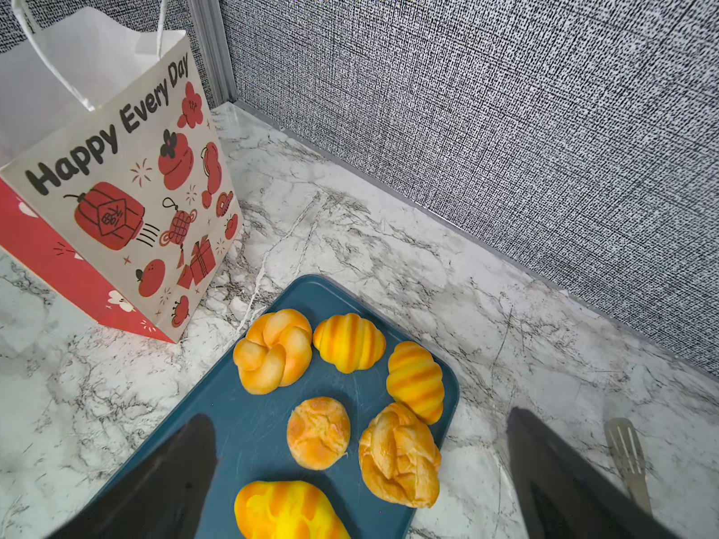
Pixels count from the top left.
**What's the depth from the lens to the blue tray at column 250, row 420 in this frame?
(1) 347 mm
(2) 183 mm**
(1)

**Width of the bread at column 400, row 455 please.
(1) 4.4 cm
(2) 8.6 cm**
(2)

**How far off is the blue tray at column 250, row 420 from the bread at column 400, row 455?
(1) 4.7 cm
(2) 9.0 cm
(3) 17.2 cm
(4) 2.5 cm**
(3)

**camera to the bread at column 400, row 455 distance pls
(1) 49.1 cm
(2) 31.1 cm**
(2)

